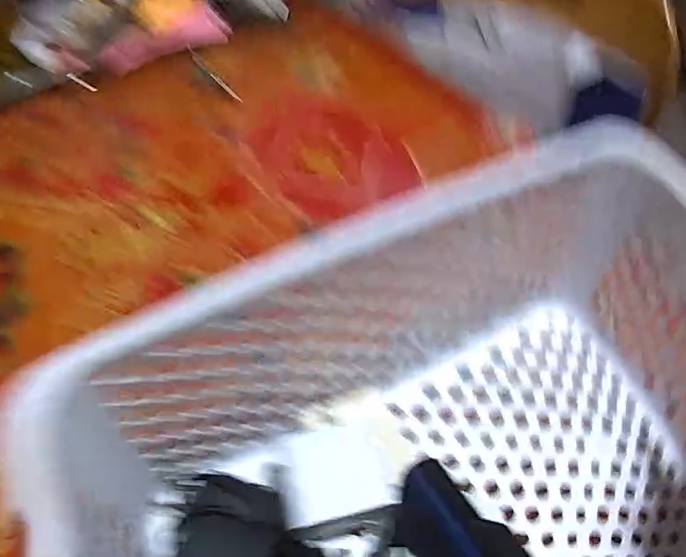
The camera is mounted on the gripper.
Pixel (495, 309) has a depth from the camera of thirty-one centimetres.
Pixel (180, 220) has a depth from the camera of forty centimetres.
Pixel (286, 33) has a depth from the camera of sixty-one centimetres.
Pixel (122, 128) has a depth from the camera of forty-eight centimetres.
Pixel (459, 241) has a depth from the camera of twenty-five centimetres.
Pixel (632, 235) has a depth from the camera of twenty-eight centimetres.
